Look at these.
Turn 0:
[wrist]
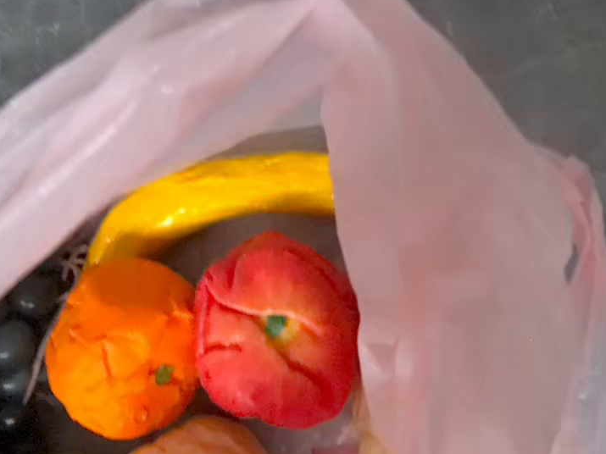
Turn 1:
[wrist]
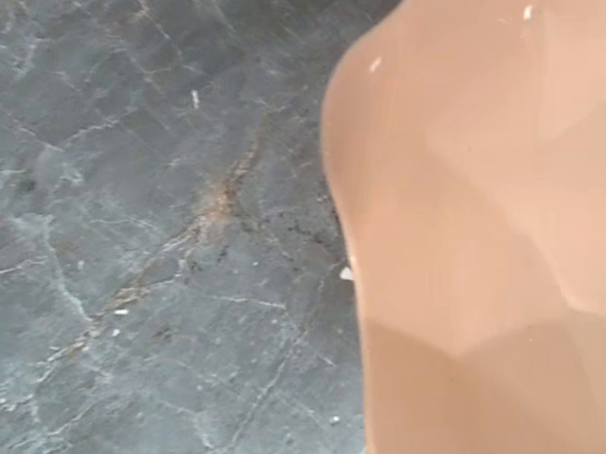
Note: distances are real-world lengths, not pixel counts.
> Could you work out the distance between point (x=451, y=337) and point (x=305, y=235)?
6.4 cm
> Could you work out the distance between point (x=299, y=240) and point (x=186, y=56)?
7.8 cm
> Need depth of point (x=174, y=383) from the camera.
22.2 cm
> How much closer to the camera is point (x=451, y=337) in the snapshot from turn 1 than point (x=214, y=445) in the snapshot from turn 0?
3.4 cm
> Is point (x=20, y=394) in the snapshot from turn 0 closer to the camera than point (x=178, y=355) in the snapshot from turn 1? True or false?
false
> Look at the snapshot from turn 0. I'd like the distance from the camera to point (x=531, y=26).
24.7 cm
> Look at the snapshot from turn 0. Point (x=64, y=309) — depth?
23.6 cm
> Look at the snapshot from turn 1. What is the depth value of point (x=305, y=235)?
21.9 cm
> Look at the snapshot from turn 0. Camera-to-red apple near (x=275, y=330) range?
20.3 cm
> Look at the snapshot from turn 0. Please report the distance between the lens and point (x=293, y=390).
20.1 cm
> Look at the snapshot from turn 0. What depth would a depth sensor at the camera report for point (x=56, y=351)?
22.7 cm
